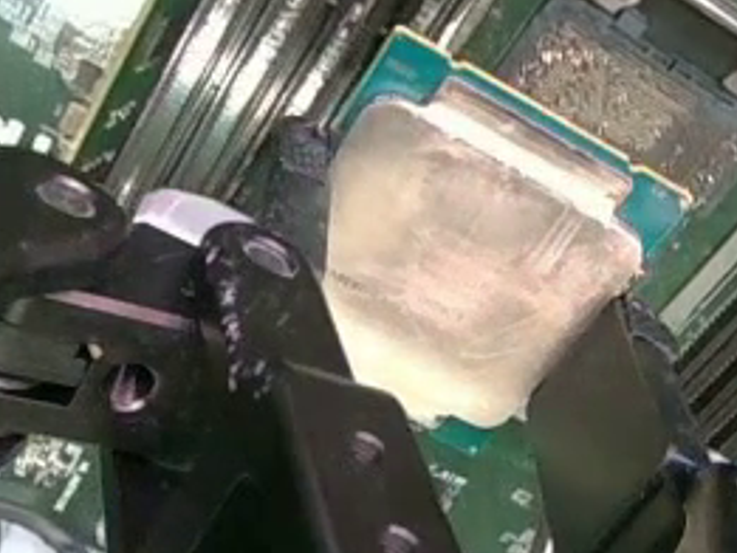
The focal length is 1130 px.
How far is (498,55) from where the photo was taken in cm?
20.3

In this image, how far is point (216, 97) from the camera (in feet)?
0.68

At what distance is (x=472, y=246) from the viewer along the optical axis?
146 millimetres

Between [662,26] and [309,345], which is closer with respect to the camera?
[309,345]

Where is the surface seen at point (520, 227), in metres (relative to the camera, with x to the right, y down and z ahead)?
(0.020, -0.006, 0.144)

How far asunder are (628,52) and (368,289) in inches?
3.10

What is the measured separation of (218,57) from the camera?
0.667 feet

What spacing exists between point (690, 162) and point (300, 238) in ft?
0.36

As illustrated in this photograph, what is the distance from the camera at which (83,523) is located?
0.27 meters

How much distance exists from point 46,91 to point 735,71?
0.13m

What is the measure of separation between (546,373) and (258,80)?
0.270 feet

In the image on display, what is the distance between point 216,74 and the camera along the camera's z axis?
0.672 ft

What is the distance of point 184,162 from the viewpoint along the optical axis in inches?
8.42

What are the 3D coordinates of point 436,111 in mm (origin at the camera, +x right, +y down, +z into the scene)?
(8, -20, 138)

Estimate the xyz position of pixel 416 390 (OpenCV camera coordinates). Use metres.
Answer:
(0.007, 0.016, 0.159)

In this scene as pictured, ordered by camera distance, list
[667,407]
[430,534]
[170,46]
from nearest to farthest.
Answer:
[430,534]
[667,407]
[170,46]

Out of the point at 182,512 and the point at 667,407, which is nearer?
the point at 182,512

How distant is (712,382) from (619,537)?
0.12 meters

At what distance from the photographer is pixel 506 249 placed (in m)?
0.15

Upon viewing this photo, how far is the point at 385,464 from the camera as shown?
0.282ft

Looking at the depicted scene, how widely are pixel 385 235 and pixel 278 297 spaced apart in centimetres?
4.0

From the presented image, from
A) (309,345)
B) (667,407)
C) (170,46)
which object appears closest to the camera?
(309,345)

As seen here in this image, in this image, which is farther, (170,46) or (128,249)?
(170,46)
